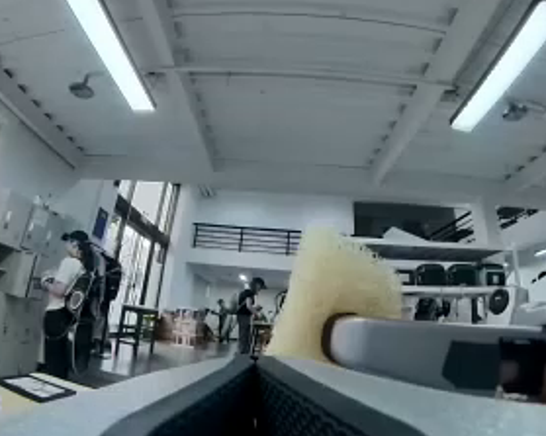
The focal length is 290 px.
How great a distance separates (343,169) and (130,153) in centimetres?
274.5

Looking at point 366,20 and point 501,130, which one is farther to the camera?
point 501,130

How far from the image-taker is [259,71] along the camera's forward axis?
215.8cm

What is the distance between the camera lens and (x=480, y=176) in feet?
11.478

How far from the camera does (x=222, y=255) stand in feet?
13.957

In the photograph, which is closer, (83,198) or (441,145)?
(441,145)

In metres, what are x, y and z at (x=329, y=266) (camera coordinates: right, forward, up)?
(0.028, 0.145, -0.024)

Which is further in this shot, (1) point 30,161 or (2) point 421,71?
(1) point 30,161

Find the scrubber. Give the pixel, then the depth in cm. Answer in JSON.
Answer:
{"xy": [327, 292], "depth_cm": 14.4}

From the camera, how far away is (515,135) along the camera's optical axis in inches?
103.08

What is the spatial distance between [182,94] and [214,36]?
0.561 metres

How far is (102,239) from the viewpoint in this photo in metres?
4.022

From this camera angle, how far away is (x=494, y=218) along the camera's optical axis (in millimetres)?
3365

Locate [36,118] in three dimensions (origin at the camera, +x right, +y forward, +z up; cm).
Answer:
(-258.4, 257.7, 109.2)

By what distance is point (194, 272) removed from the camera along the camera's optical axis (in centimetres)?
446.5

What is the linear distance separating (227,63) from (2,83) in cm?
223.5

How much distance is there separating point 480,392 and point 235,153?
11.427 ft

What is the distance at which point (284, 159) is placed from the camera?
11.506 ft
